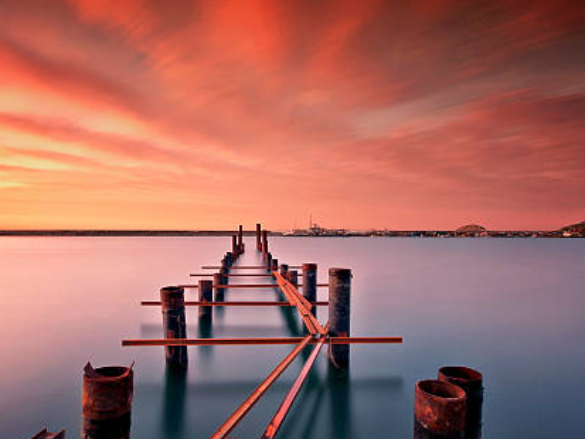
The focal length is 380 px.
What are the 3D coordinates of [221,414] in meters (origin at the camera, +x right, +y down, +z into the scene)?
(-1.35, 3.71, 7.17)

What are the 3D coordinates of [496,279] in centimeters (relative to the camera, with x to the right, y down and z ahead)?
(1573, 477, 3087)

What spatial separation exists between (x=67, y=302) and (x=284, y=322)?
11375mm

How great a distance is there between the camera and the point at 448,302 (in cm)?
2047

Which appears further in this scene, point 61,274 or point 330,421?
point 61,274

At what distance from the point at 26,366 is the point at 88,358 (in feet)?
4.93

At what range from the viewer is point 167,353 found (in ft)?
29.0

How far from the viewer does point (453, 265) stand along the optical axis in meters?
42.9

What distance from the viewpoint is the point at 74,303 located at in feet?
58.6

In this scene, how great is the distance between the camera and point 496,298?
22052mm

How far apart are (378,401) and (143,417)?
186 inches

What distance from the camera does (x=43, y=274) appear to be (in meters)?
30.4

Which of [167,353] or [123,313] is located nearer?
[167,353]

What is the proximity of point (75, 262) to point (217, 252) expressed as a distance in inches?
802

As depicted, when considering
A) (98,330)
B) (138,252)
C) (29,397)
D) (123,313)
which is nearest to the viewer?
(29,397)

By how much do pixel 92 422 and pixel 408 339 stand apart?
37.5ft

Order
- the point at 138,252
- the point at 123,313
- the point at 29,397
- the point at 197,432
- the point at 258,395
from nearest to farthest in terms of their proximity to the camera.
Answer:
the point at 258,395 → the point at 197,432 → the point at 29,397 → the point at 123,313 → the point at 138,252

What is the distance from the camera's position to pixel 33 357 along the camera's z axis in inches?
412

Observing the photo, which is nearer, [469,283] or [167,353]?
[167,353]

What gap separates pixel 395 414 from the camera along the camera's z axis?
7665mm

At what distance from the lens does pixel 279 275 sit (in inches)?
671

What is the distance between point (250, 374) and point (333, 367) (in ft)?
6.74

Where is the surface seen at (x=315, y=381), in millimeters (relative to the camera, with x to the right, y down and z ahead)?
(496, 3730, 8791)
